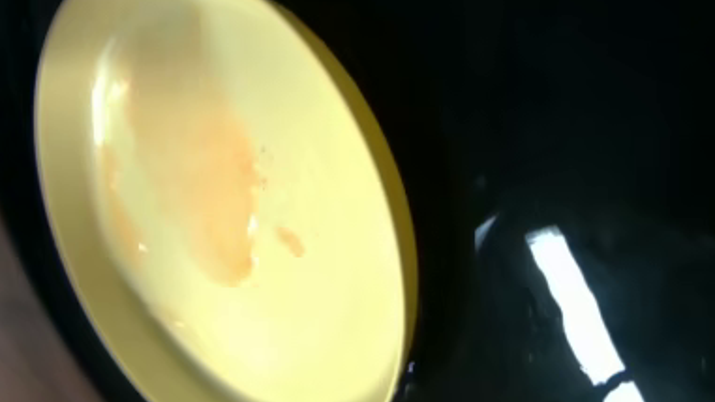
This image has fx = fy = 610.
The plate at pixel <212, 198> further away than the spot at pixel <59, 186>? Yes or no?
No
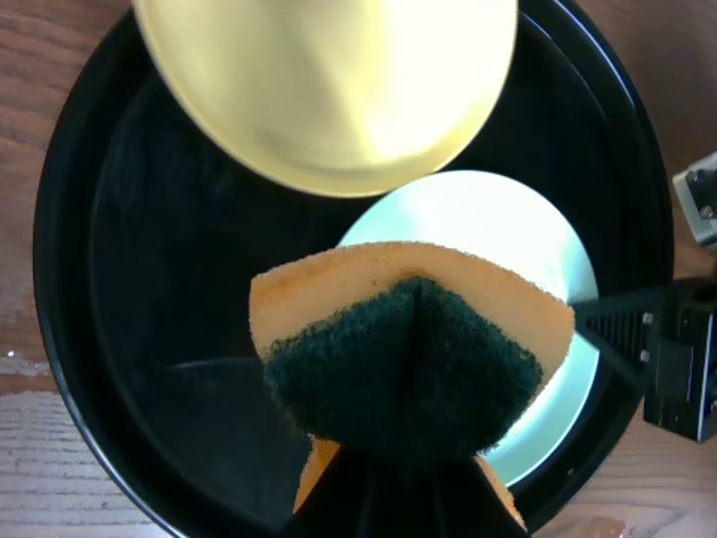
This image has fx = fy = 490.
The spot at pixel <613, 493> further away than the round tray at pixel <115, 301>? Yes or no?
Yes
